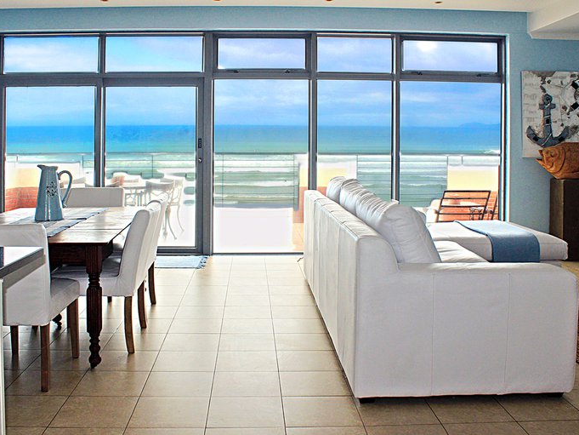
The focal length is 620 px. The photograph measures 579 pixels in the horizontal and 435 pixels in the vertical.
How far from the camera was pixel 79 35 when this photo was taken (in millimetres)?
6687

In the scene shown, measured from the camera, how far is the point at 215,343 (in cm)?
364

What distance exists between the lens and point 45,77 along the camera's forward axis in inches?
265

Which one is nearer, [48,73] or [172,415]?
[172,415]

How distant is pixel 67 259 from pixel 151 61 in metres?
4.13

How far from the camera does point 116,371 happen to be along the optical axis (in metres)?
3.15

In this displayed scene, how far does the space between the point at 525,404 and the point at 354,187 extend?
70.1 inches

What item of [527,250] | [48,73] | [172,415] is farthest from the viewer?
[48,73]

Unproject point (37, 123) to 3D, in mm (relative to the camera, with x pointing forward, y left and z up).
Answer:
(6834, 2810, 1044)

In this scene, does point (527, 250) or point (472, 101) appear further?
point (472, 101)

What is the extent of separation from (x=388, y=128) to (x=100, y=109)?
10.5ft

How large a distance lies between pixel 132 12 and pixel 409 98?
3163 mm

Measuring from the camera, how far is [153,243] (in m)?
4.05

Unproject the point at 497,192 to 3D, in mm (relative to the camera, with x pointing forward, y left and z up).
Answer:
(7159, -2376, 282)

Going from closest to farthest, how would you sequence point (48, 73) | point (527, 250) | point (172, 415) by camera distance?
1. point (172, 415)
2. point (527, 250)
3. point (48, 73)

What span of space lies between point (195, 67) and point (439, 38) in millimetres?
2725

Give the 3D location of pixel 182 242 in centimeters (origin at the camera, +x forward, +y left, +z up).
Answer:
(695, 121, -28)

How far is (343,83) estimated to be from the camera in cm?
689

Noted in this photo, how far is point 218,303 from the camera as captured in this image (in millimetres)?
4634

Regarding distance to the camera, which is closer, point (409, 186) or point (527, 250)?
point (527, 250)

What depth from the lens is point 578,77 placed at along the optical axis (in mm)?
6895

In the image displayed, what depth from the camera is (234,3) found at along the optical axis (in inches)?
248

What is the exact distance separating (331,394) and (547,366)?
37.8 inches
